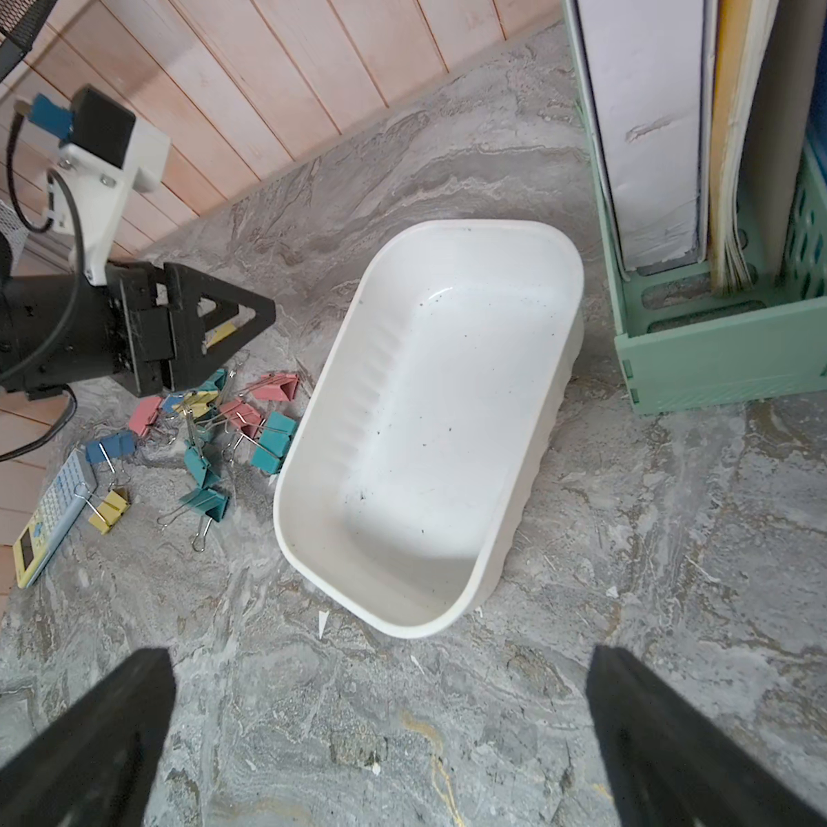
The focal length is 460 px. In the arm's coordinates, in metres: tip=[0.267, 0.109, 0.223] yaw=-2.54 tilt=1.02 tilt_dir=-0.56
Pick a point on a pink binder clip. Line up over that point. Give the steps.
Pink binder clip: pixel (274, 389)
Where the gripper would land: (594, 651)
Gap right in the image ≈ -0.260 m
Gap up in the image ≈ 0.216 m
Image right, in the arm's axes = (cos(yaw), sin(yaw)) = (cos(-2.54), sin(-2.54)) = (-0.824, -0.566)
Image up, in the arm's axes = (-sin(yaw), cos(yaw)) = (0.566, -0.824)
Move = gap right · image right + gap up · image up = -0.260 · (-0.824, -0.566) + 0.216 · (0.566, -0.824) = (0.336, -0.031) m
New position = tip + move = (0.267, 0.109) + (0.336, -0.031) = (0.603, 0.078) m
Length of the move = √(0.336² + (-0.031)²) = 0.337 m
Lined up to begin with (within 0.02 m)? 0.337 ≥ 0.02, so no
